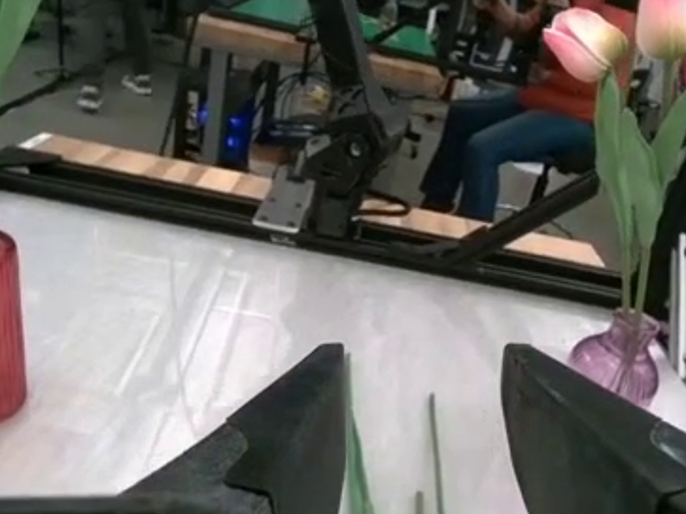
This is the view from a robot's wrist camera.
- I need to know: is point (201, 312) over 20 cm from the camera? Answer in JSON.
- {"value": true}
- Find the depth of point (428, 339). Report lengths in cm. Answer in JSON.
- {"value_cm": 55.1}
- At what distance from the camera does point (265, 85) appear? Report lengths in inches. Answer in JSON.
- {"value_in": 106.9}
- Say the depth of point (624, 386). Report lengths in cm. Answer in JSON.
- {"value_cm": 38.6}
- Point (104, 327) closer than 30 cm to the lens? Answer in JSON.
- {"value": false}
